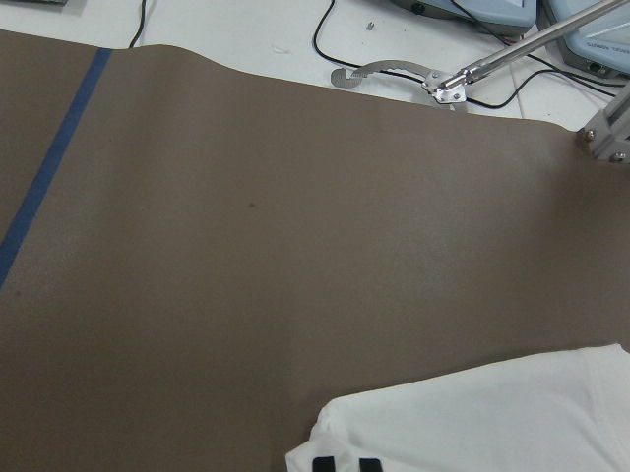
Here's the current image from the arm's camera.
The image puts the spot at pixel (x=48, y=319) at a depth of 0.224 m.
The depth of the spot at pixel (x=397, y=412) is 0.228 m.
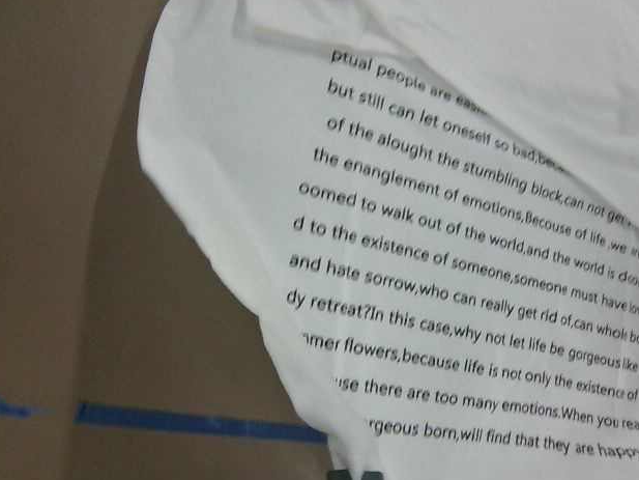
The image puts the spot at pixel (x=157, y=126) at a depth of 0.273 m.
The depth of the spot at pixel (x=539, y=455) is 0.330 m.
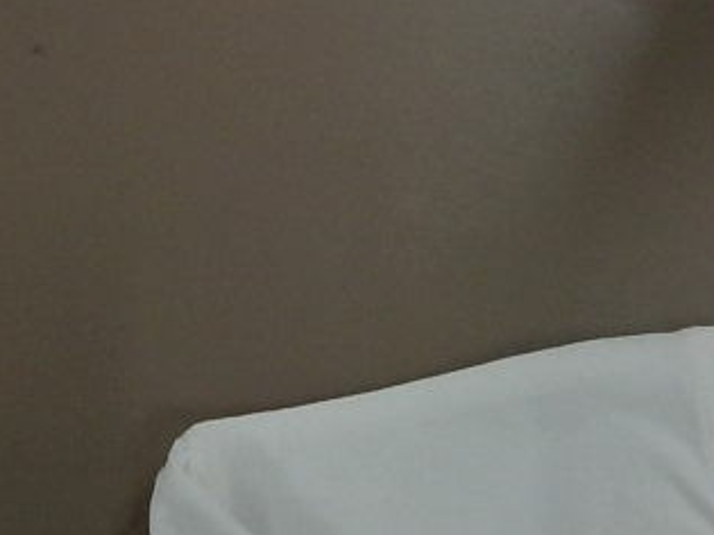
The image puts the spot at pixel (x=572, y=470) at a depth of 0.295 m.
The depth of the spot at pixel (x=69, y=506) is 0.258 m.
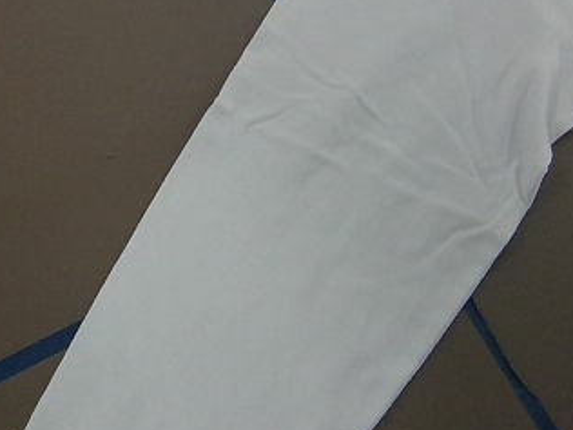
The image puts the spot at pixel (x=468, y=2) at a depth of 0.555 m.
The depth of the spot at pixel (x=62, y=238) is 0.446 m.
